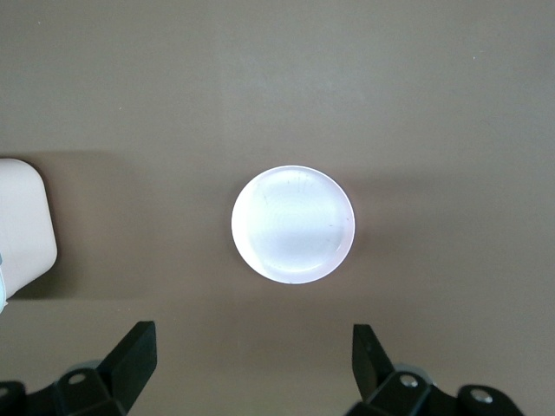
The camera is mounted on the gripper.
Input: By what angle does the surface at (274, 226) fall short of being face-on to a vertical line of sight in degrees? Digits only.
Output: 1
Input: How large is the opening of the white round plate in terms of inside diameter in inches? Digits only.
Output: 6.7
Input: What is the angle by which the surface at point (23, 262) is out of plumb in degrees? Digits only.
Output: 11
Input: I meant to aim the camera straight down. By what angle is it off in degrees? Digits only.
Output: 14
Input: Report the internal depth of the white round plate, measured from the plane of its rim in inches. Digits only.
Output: 0.4
